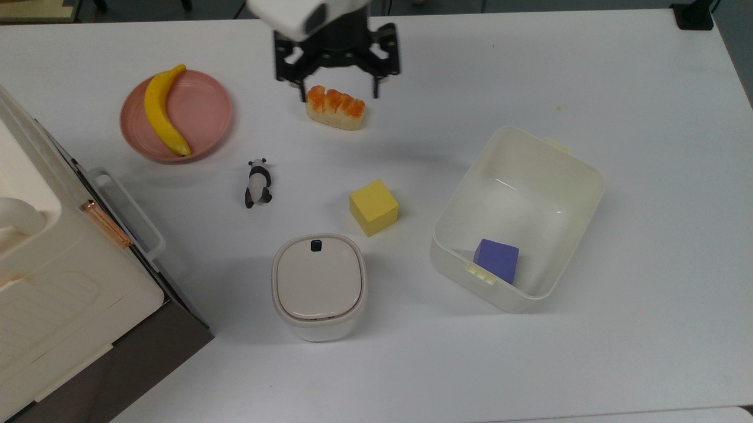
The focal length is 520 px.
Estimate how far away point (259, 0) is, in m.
0.48
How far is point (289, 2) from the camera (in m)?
0.48
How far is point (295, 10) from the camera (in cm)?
47.5
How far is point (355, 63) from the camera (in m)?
0.61
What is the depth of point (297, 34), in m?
0.49
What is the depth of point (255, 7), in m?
0.49
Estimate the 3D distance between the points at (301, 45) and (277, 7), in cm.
11.1
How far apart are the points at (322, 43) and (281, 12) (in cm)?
8.4
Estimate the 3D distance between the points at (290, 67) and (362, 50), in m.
0.10
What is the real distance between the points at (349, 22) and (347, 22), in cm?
0.2
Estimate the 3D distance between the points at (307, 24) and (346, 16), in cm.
5.7
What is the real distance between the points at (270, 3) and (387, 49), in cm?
16.3
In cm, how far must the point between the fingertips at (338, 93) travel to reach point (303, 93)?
4.7
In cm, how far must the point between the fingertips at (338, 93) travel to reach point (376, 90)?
5.2
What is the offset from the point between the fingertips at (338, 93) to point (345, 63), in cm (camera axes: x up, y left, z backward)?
2.1, -1.2, 6.3
